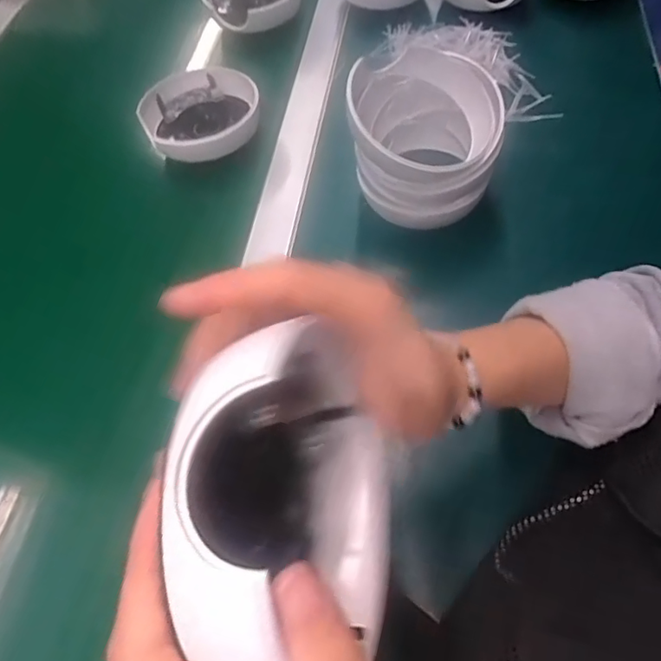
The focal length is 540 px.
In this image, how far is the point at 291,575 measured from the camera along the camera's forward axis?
0.126 m

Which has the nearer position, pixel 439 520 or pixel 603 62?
pixel 439 520

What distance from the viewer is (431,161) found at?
52.6 cm

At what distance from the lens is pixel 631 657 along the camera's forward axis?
23.6cm

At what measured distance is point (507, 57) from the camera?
571 millimetres

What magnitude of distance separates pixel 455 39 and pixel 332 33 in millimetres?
145

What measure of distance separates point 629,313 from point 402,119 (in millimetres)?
293

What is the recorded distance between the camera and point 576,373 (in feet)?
0.901

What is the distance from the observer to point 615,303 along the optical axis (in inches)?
11.80

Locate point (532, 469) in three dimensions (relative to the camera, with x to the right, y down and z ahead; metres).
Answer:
(0.142, 0.097, 0.365)

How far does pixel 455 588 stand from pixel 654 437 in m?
0.162

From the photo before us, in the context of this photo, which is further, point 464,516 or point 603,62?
point 603,62

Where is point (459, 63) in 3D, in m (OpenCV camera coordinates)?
(0.106, -0.217, 0.430)

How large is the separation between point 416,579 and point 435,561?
0.018 metres

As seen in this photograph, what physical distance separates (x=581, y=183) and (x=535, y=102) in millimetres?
98

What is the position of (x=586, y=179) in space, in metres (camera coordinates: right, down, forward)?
(0.258, -0.151, 0.520)

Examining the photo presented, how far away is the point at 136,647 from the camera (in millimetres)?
126

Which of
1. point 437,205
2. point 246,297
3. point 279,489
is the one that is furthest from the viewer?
point 437,205

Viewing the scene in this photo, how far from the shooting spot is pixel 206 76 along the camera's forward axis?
1.849ft

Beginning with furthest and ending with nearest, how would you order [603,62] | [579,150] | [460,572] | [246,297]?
[603,62] → [579,150] → [460,572] → [246,297]

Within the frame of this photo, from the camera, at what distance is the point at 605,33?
0.595 metres

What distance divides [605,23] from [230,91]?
17.10 inches

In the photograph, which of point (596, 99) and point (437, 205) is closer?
point (437, 205)
